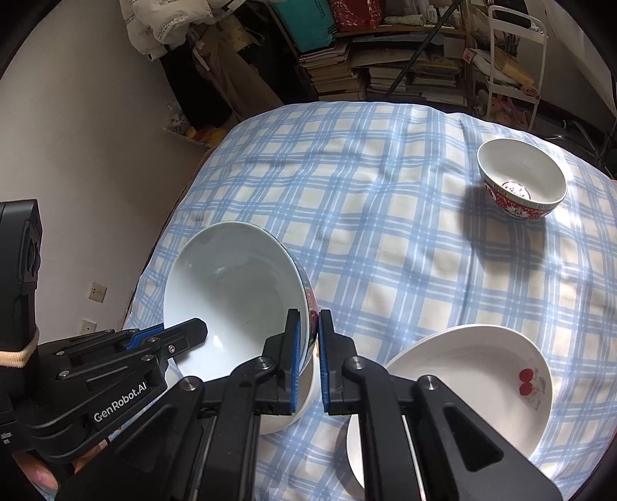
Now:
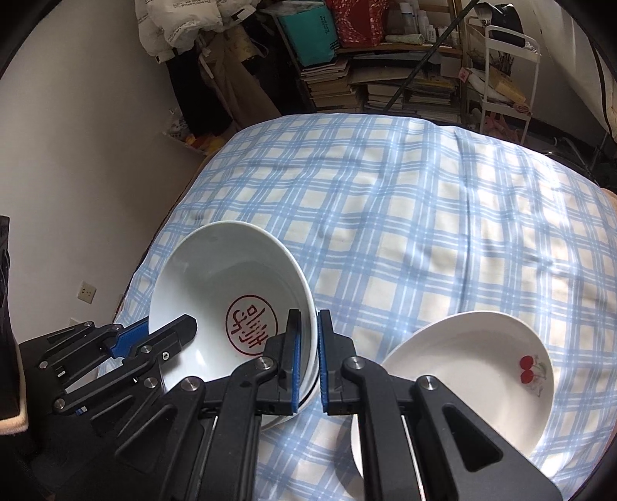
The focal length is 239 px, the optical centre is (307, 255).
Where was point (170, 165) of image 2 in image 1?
[173, 159]
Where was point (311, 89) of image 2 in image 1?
[311, 74]
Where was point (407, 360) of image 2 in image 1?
[406, 370]
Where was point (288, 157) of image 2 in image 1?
[285, 151]
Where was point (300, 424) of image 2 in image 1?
[302, 426]
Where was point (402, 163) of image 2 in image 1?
[404, 157]
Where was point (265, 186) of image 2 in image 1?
[263, 184]
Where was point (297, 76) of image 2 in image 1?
[295, 62]
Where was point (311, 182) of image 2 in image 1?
[309, 180]
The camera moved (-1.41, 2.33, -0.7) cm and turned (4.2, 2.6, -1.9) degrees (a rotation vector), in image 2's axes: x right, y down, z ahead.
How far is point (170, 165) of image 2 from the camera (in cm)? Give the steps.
In image 1: (173, 159)
Lens distortion: too large to triangulate
Depth by eye ≈ 99.9 cm
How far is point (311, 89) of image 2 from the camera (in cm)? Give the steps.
In image 1: (311, 74)
Lens distortion: too large to triangulate
Depth by eye ≈ 84.0 cm
